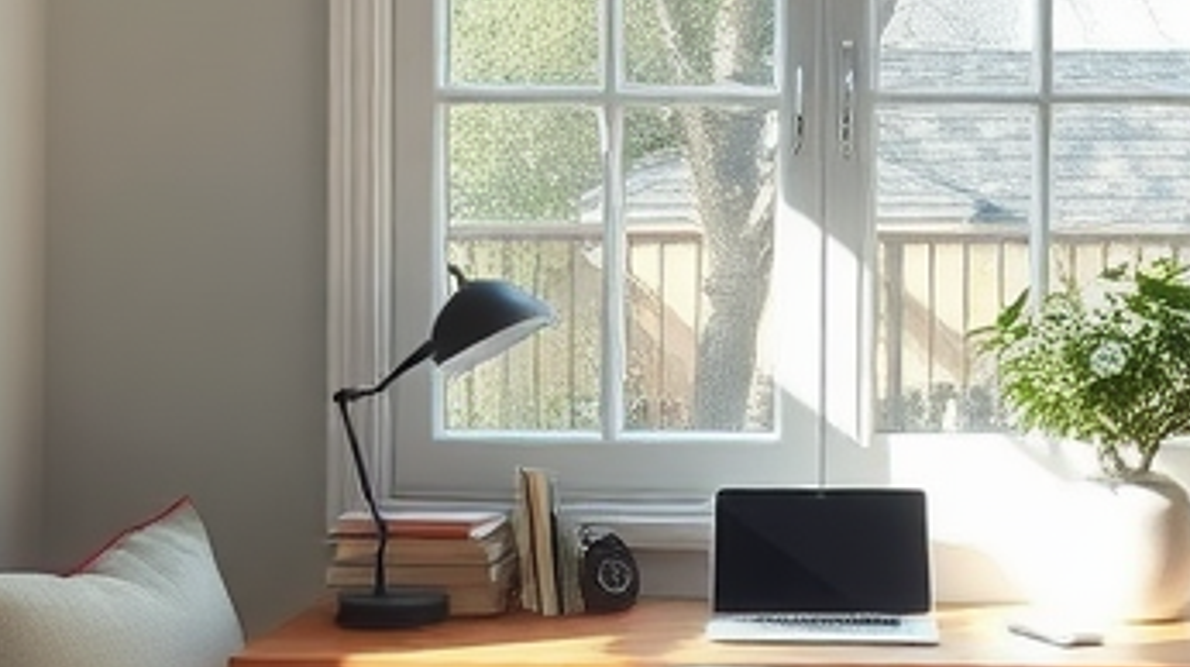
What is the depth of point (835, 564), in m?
3.71
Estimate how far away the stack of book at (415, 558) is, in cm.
367.2
